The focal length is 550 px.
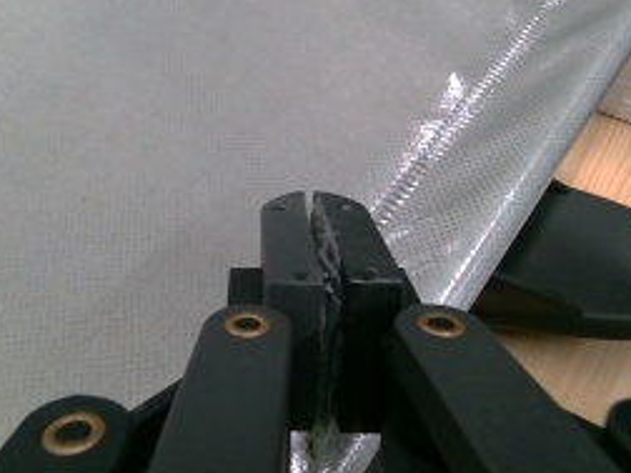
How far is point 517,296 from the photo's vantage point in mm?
277

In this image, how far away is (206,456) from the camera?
5.3 centimetres

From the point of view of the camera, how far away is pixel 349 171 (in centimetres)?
15.2

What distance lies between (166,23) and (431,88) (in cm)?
8.3

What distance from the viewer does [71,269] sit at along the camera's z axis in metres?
0.131

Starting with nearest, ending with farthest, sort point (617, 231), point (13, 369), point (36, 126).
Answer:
point (13, 369)
point (36, 126)
point (617, 231)

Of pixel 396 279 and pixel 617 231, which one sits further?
pixel 617 231

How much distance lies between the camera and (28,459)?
0.052 meters

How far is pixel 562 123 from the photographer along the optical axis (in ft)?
0.447

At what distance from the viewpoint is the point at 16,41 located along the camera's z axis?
0.499ft

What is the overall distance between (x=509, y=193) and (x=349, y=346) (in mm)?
63

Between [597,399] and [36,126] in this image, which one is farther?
[597,399]

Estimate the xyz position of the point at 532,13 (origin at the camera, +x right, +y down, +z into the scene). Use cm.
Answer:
(6.5, -6.8, 17.2)

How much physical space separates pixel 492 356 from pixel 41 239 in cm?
11.2

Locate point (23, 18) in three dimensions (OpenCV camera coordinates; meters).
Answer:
(-0.089, -0.067, 0.156)

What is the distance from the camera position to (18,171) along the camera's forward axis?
0.452ft

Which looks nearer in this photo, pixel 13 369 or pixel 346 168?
pixel 13 369

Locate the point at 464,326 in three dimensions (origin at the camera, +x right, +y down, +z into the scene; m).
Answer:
(0.020, 0.012, 0.076)

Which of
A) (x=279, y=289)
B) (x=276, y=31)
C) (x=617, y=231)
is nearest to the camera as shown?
(x=279, y=289)

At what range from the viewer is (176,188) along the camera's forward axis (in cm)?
14.4

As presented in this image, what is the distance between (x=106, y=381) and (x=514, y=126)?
11.4 cm

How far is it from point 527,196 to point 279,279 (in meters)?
0.070

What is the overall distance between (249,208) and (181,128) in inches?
1.25
